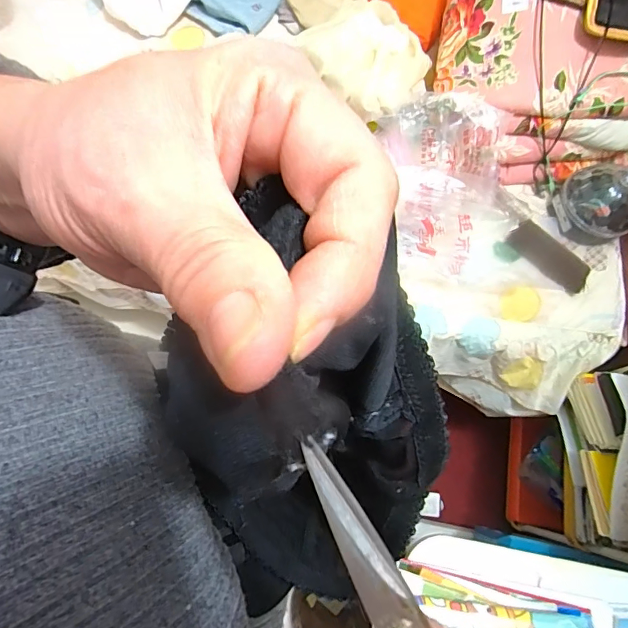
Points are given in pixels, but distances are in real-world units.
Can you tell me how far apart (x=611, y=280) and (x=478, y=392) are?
38.8cm

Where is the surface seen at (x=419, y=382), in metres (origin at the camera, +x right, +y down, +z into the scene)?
(0.039, 0.025, 0.161)

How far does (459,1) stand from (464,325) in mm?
776

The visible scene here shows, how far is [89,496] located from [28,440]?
0.095 feet

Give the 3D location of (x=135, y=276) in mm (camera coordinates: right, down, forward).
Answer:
(-58, -12, 142)

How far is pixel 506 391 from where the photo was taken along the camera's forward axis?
3.404 ft

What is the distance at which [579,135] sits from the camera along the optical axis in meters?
0.971

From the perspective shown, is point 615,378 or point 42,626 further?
point 615,378

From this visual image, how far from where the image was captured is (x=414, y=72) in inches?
40.09

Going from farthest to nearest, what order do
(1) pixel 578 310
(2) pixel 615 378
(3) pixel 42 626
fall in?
(1) pixel 578 310 > (2) pixel 615 378 > (3) pixel 42 626

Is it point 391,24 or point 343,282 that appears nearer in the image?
point 343,282

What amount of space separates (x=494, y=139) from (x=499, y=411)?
641mm

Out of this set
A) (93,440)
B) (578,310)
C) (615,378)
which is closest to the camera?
(93,440)

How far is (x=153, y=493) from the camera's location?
18.0cm

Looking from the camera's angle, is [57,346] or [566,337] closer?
[57,346]

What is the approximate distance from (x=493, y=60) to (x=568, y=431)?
33.08 inches

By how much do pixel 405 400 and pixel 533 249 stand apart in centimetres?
97.3

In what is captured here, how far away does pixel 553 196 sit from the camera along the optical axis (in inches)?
41.59

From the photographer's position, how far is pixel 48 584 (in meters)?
0.135

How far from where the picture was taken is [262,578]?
26.9cm

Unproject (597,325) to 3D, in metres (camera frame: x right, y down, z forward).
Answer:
(0.614, 0.024, 0.941)

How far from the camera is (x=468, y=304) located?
0.916 m

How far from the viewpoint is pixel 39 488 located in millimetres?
141
